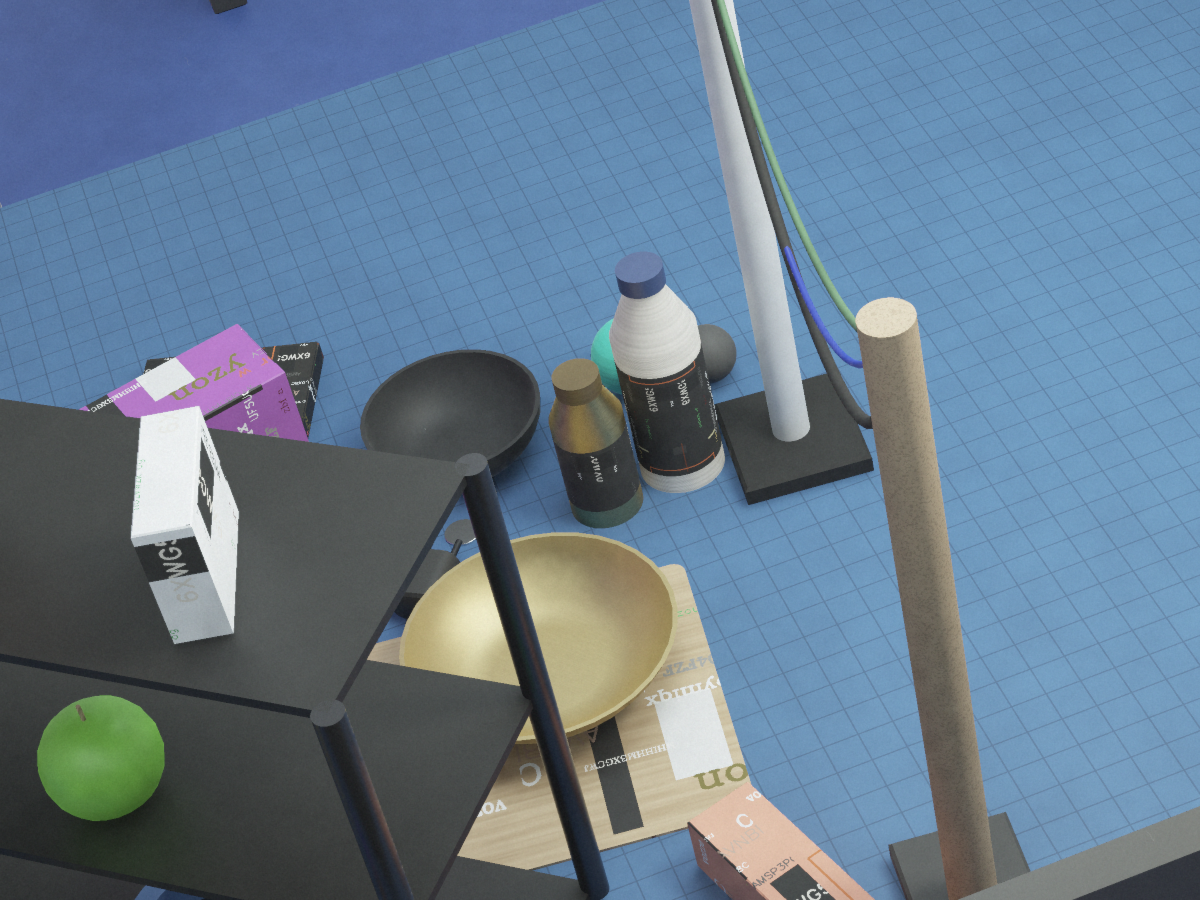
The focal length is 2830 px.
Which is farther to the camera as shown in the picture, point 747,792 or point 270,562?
point 747,792

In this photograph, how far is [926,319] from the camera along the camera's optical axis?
1.909 metres

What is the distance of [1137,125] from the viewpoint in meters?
2.022

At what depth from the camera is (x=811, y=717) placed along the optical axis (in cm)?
166.6

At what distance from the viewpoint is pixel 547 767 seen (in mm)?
1521

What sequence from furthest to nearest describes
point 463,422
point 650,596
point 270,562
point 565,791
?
point 463,422
point 650,596
point 565,791
point 270,562

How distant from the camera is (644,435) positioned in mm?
1802

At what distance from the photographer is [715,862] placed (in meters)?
1.567

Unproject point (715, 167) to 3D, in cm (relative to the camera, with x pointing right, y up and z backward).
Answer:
(8.5, 20.7, -207.7)

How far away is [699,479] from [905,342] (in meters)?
0.578

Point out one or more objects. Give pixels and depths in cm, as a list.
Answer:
- box (185, 525): 127.7 cm
- bowl (455, 409): 191.8 cm

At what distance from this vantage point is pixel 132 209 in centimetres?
217.4

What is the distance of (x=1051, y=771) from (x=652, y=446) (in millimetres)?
353

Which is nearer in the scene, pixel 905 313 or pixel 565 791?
pixel 905 313

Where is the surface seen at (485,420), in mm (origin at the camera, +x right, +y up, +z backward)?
(-77, 20, -1910)

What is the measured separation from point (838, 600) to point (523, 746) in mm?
214

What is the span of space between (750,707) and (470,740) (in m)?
0.262

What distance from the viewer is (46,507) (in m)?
1.415
